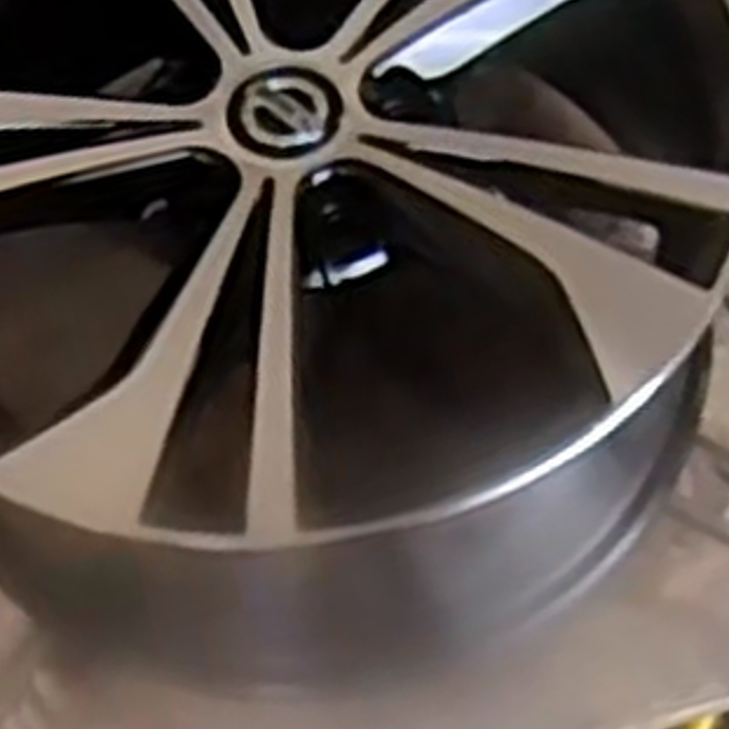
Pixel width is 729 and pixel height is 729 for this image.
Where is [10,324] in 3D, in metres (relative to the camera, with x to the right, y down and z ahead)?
(-0.195, -0.023, 0.935)

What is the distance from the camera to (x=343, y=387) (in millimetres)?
927

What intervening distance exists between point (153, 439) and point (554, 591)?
26.6cm

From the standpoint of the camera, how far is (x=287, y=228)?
2.371 ft

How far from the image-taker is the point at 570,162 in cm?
73.5

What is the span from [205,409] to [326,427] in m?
0.245

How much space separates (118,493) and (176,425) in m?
0.036

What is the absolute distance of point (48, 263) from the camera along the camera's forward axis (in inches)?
38.65

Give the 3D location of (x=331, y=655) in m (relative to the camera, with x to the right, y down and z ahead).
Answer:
(-0.016, 0.146, 0.871)

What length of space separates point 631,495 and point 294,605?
18.1 cm

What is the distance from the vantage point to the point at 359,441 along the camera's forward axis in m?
0.927

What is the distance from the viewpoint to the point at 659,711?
0.796m

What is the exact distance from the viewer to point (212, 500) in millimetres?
662

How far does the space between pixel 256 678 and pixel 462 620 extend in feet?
0.357

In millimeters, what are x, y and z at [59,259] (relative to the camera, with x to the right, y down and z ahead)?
(-179, -63, 989)

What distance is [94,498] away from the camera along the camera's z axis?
2.150 ft

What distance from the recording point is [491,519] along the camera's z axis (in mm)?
855
